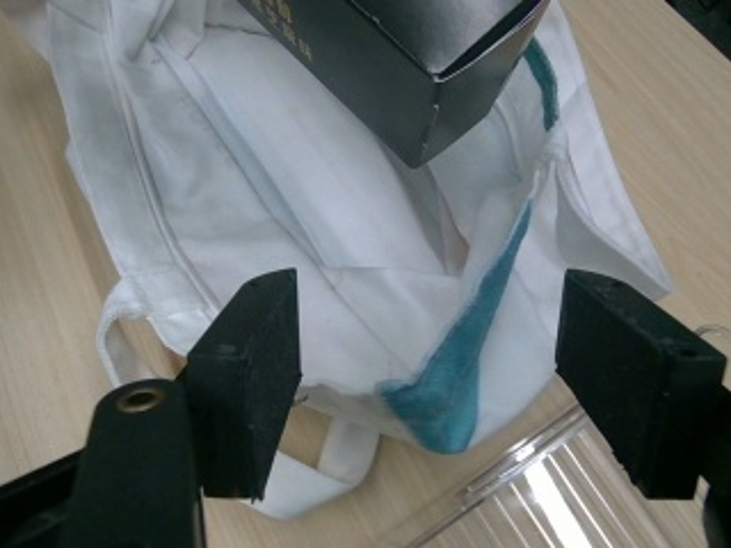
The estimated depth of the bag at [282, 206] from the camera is 26.7 cm.
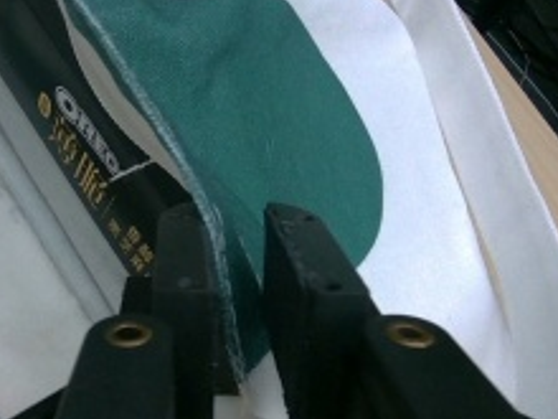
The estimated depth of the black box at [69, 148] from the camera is 20.4 cm.
